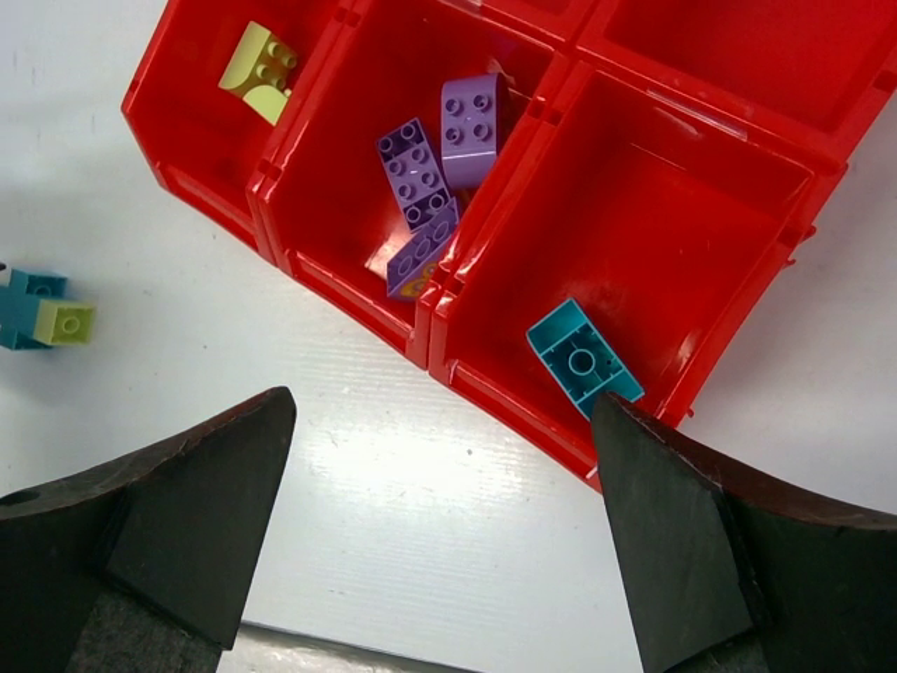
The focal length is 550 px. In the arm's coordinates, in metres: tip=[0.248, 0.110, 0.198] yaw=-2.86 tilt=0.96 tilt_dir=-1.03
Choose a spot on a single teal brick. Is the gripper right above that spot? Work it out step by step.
Single teal brick: pixel (582, 362)
Spot straight below the gripper: (550, 379)
Error right in the image ≈ 0.015 m
Error up in the image ≈ 0.008 m
Image right, in the arm's axes = (cos(yaw), sin(yaw)) = (cos(-2.86), sin(-2.86)) = (-0.961, -0.278)
Image up, in the arm's axes = (-sin(yaw), cos(yaw)) = (0.278, -0.961)
Move = error right * image right + error up * image up = 0.015 * (-0.961, -0.278) + 0.008 * (0.278, -0.961) = (-0.012, -0.012) m
New position = tip + move = (0.248, 0.110) + (-0.012, -0.012) = (0.236, 0.098) m
Length of the move = sqrt((-0.012)^2 + (-0.012)^2) = 0.017 m
Lined up (within 0.02 m)? 0.017 < 0.02, so yes
